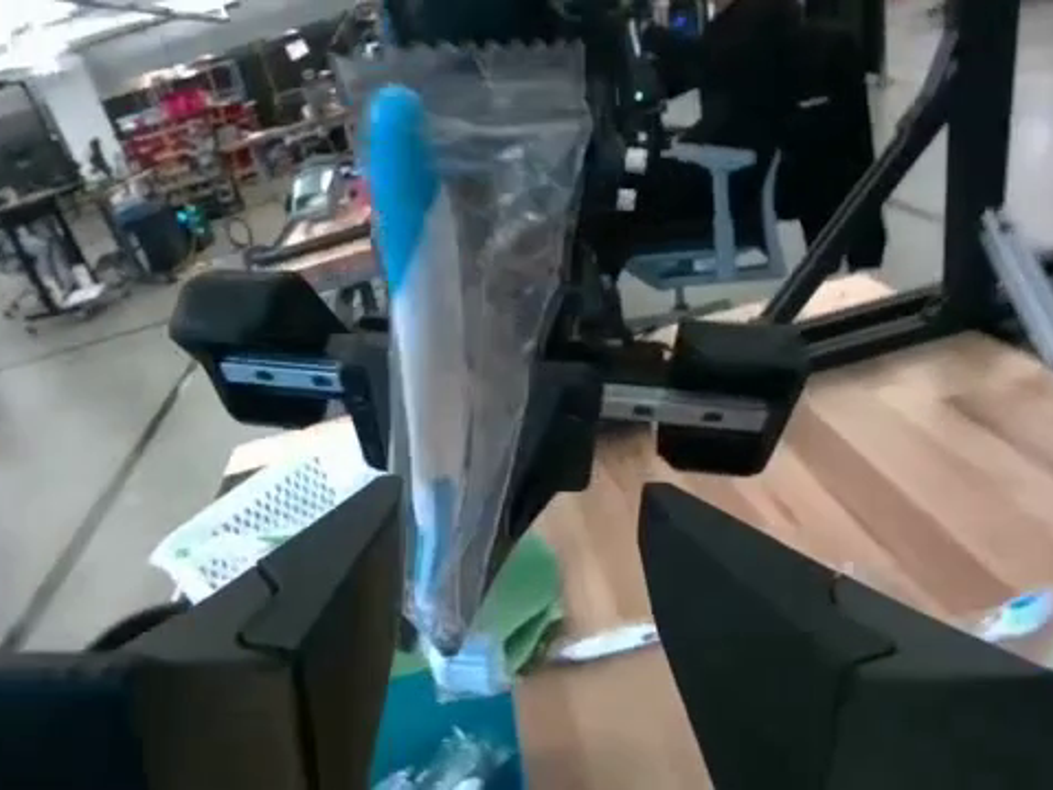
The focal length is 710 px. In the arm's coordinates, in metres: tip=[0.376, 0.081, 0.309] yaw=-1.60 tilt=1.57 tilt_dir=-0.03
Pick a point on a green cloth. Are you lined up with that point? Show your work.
Green cloth: pixel (518, 613)
Going straight down, the gripper lands at: (528, 525)
Error right in the image ≈ -0.050 m
Error up in the image ≈ 0.313 m, after correcting for the viewing angle (in raw pixels, the point is below the landing spot)
Image right, in the arm's axes = (cos(yaw), sin(yaw)) = (cos(-1.60), sin(-1.60)) = (-0.029, -1.000)
Image up, in the arm's axes = (-sin(yaw), cos(yaw)) = (1.000, -0.029)
Move = error right × image right + error up × image up = -0.050 × (-0.029, -1.000) + 0.313 × (1.000, -0.029) = (0.314, 0.041) m
Goal = tip + move = (0.376, 0.081) + (0.314, 0.041) = (0.690, 0.122) m
Length of the move = √(0.314² + 0.041²) = 0.317 m
Lined up (within 0.02 m)? 0.317 ≥ 0.02, so no
